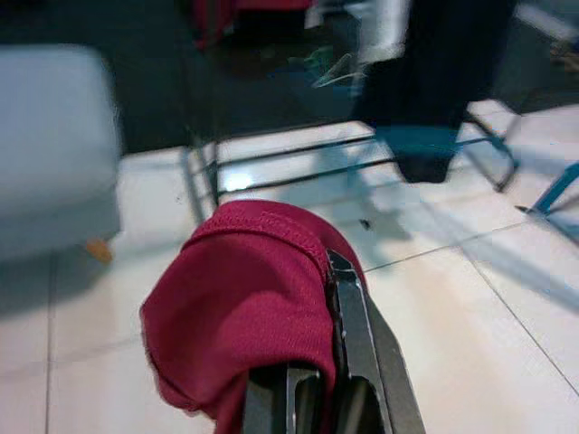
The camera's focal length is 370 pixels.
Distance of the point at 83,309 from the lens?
Maybe 859 millimetres.

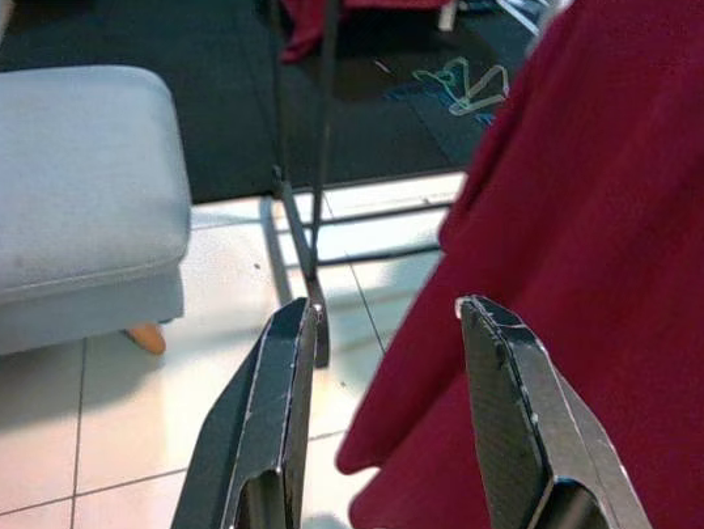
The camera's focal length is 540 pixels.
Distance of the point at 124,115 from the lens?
Maybe 902 millimetres.

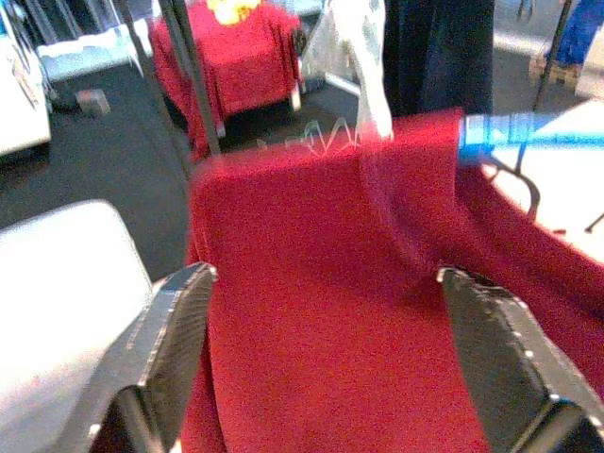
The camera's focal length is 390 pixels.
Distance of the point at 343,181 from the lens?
Maybe 102 millimetres.

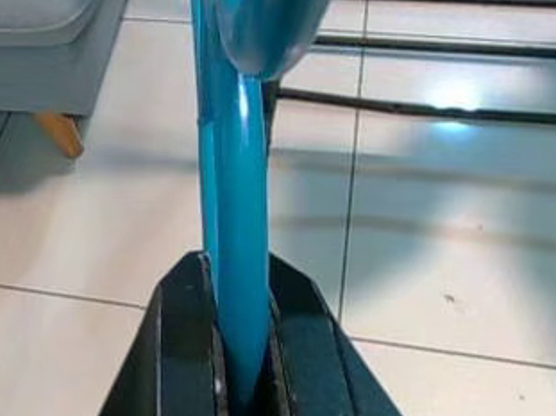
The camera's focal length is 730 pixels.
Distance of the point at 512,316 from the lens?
Maybe 933 millimetres.

